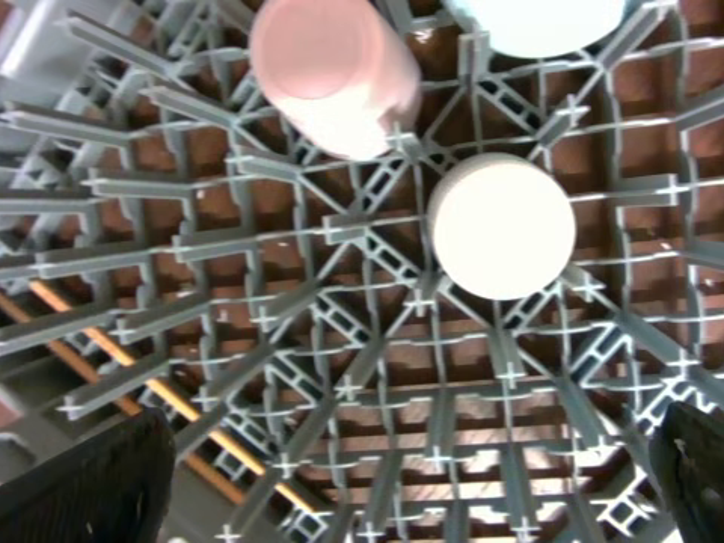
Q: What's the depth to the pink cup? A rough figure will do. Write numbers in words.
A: nineteen centimetres
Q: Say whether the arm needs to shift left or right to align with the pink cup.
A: left
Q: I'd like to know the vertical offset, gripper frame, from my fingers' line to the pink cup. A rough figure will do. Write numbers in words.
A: up by seven centimetres
